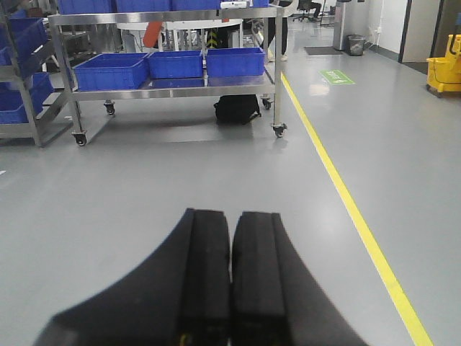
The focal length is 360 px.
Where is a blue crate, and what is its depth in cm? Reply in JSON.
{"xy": [117, 71], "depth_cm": 243.6}
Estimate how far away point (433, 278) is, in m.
1.323
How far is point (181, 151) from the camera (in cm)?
240.1
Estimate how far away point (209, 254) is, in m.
0.100
